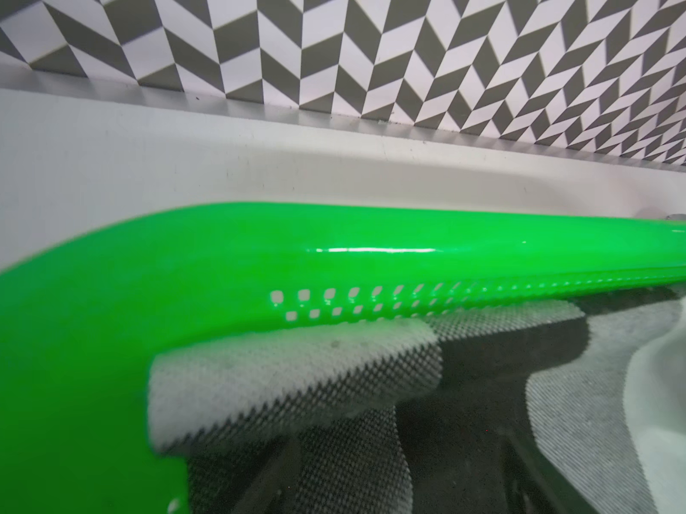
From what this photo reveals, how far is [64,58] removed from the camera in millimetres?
188

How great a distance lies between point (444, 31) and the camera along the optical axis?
0.199m

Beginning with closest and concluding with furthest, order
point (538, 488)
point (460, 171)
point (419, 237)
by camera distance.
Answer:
point (538, 488) < point (419, 237) < point (460, 171)

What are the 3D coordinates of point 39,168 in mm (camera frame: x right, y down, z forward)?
(-157, -43, 168)

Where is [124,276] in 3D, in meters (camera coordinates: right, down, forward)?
(-0.047, 0.004, 0.067)

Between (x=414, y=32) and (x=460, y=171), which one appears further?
(x=460, y=171)

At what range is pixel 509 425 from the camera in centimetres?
14.1

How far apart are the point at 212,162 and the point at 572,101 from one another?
335 millimetres

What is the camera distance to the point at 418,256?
87 mm

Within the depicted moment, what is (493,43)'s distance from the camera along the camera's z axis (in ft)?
0.692

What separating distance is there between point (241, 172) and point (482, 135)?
244mm

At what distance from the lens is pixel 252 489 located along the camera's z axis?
0.240 ft

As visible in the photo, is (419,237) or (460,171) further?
(460,171)

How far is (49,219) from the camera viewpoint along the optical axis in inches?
6.24

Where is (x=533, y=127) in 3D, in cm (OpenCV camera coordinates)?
(20.7, -13.1, 29.5)

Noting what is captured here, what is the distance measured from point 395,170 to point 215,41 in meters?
0.146

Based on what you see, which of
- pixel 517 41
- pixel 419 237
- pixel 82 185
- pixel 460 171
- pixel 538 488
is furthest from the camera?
pixel 460 171

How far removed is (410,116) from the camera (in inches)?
10.16

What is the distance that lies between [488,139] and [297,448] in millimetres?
317

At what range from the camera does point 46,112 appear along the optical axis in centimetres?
18.3

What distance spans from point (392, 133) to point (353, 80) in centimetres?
5.5

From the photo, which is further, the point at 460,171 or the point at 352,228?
the point at 460,171

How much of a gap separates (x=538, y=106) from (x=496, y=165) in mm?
66
